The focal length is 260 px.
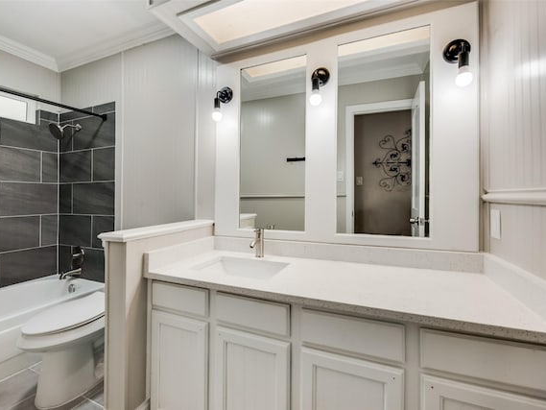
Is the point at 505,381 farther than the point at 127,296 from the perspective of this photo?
No

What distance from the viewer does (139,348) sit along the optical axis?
4.25 feet

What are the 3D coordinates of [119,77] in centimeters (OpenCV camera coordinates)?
(-135, -112, 222)

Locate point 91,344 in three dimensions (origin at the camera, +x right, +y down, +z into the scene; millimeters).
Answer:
(-1213, 928, 1691)

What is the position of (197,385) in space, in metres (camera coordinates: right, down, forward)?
(-0.35, 0.82, 1.17)

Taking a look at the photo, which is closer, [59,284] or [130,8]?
[130,8]

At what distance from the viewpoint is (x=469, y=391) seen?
0.82 m

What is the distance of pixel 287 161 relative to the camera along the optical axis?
1.66 meters

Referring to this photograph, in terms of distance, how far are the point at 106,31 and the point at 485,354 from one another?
9.84ft

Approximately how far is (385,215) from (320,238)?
383mm

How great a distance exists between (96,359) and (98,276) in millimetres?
718

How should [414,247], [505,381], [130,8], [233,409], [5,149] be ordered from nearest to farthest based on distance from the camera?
[505,381], [233,409], [414,247], [130,8], [5,149]

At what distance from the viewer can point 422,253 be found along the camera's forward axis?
4.44ft

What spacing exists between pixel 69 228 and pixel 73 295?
683mm

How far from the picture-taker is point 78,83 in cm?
245

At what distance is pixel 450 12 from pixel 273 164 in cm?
117

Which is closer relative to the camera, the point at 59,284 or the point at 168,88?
the point at 168,88

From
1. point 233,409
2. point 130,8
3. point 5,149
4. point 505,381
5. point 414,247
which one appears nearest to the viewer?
point 505,381

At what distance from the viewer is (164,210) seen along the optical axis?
2.02 metres

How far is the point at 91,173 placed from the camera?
234cm

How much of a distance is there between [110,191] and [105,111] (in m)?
0.72

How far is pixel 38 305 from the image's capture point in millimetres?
2051

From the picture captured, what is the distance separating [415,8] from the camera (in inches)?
53.2
